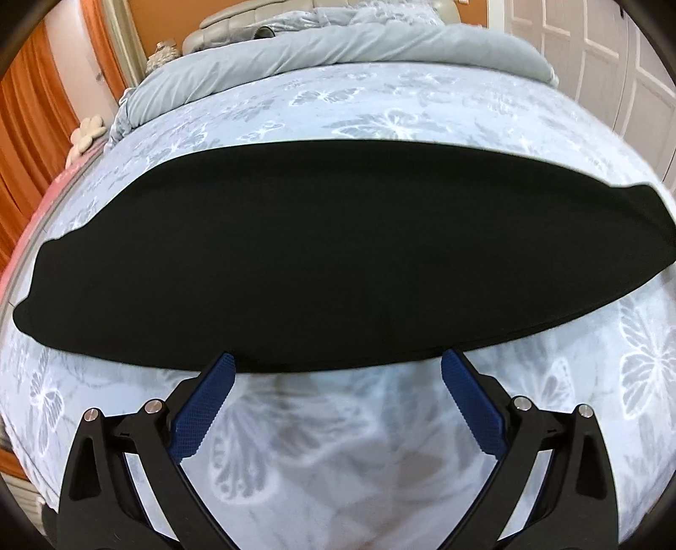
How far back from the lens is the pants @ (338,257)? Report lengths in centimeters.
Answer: 16.1
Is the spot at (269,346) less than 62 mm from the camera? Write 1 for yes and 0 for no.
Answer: 0
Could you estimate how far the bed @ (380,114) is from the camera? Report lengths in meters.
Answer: 0.302
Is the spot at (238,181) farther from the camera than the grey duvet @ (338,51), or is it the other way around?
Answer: grey duvet @ (338,51)
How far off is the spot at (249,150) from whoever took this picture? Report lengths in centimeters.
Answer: 20.9
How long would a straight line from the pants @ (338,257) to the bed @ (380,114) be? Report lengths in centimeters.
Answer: 25.6
